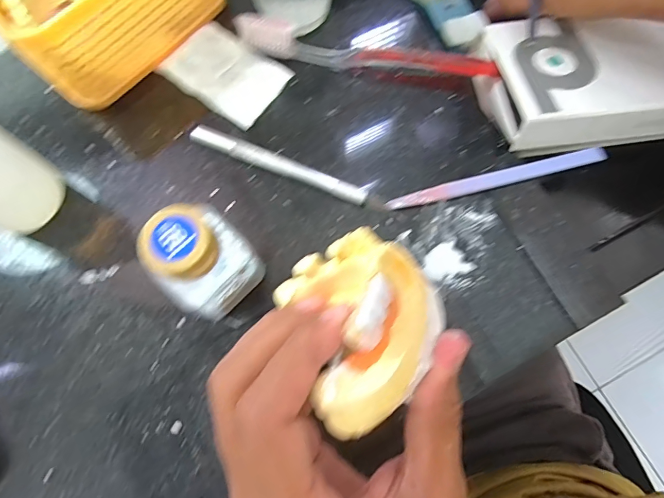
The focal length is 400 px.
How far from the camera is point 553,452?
0.408 meters

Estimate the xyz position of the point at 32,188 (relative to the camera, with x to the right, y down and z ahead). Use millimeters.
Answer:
(-165, -34, 221)

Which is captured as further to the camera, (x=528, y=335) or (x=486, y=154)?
(x=486, y=154)

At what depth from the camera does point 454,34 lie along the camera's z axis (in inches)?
11.33

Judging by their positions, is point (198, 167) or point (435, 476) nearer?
point (435, 476)

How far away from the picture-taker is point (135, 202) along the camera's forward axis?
0.809ft

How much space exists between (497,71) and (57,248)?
0.291 metres

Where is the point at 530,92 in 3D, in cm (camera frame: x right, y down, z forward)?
(12.0, -9.5, 24.3)

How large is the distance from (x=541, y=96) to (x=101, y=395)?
0.304m

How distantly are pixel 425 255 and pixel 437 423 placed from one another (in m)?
0.116

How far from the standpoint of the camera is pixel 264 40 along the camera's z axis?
0.263 m

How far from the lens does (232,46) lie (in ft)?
0.899

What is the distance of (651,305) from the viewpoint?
104.2 cm

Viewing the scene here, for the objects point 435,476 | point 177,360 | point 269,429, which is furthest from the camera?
point 177,360

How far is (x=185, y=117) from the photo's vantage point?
10.33 inches

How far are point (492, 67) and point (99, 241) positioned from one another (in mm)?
266

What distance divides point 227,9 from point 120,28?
87 millimetres

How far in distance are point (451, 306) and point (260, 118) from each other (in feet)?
0.551

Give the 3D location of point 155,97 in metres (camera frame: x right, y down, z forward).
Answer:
(-0.117, -0.101, 0.267)

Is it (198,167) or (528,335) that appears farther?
(198,167)

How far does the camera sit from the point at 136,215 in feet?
0.803

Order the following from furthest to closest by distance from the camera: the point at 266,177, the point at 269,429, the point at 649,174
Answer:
the point at 649,174
the point at 266,177
the point at 269,429

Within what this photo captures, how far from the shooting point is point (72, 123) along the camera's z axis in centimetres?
26.1
